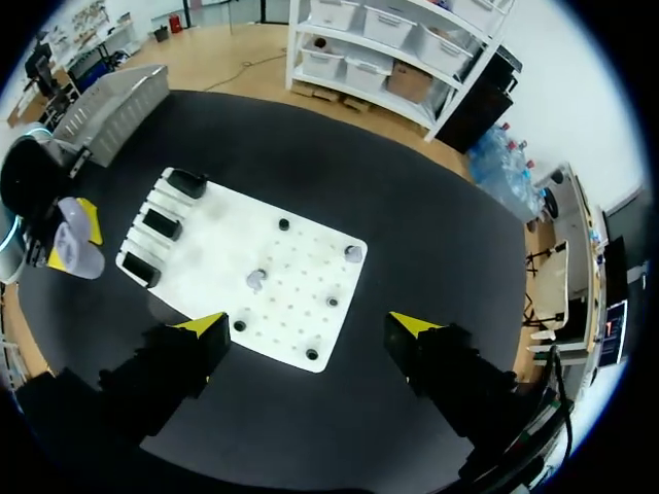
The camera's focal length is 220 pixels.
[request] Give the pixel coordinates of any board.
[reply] 207,258
